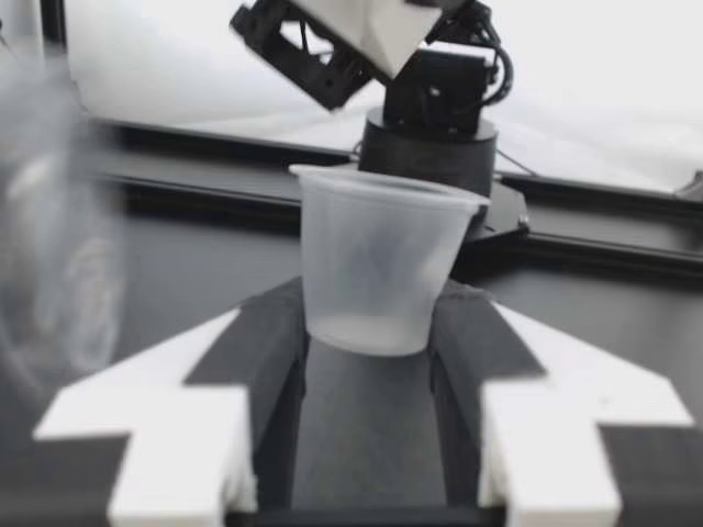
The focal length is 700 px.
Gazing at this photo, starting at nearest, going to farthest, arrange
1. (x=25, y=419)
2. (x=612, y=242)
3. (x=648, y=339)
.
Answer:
(x=25, y=419) < (x=648, y=339) < (x=612, y=242)

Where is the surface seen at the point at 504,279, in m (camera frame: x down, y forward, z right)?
(0.016, 0.570, 0.106)

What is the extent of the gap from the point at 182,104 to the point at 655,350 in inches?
25.77

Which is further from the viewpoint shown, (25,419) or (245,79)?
(245,79)

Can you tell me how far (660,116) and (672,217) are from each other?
17.0cm

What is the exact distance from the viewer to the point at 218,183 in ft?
2.27

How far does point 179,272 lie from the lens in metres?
0.53

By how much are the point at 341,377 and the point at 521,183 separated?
407mm

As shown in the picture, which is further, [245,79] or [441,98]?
[245,79]

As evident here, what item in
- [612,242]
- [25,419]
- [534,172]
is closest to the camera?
[25,419]

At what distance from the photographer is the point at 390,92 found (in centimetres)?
59.1

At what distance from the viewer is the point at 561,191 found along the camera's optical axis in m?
0.75

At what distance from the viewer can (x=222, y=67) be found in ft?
2.91

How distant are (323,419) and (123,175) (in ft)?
1.22

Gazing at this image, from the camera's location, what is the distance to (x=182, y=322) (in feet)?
1.53

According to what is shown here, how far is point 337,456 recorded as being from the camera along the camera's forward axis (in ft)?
1.20

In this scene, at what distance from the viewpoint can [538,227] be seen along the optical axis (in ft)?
2.19

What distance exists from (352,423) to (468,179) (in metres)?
0.27

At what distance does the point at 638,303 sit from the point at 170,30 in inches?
24.77

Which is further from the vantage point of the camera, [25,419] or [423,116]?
[423,116]

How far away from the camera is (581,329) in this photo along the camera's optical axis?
50.6cm

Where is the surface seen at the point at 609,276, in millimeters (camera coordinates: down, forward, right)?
(14, 590, 198)

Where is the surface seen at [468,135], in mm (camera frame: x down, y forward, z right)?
(-104, 586, 79)
